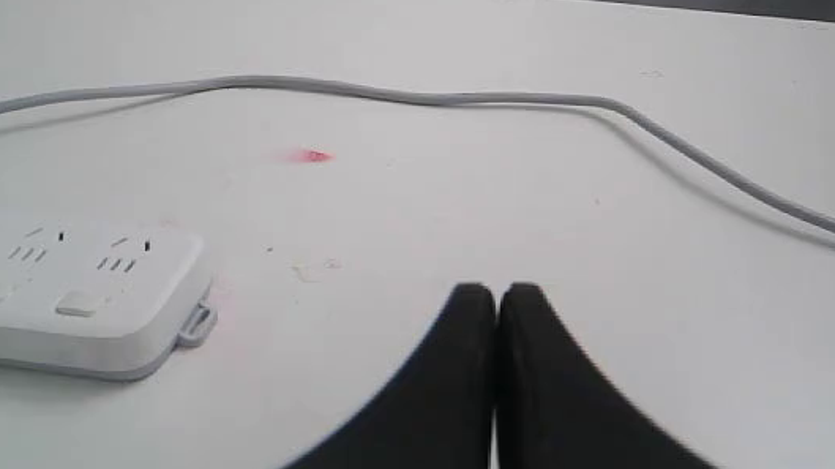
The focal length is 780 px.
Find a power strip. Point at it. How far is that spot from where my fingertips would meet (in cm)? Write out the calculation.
Where the fingertips would meet: pixel (496, 382), depth ~ 12.0 cm
Power strip: pixel (89, 297), depth ~ 33.1 cm
Forward = object depth - fingertip depth = 33.1 - 12.0 = 21.1 cm
Right of the fingertips ~ -16.9 cm
Down from the fingertips ~ 2.3 cm
Distance = sqrt(forward**2 + right**2 + down**2) = sqrt(21.1**2 + (-16.9)**2 + 2.3**2) = 27.1 cm
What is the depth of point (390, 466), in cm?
6.7
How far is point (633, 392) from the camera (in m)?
0.34
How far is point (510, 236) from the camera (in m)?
0.42
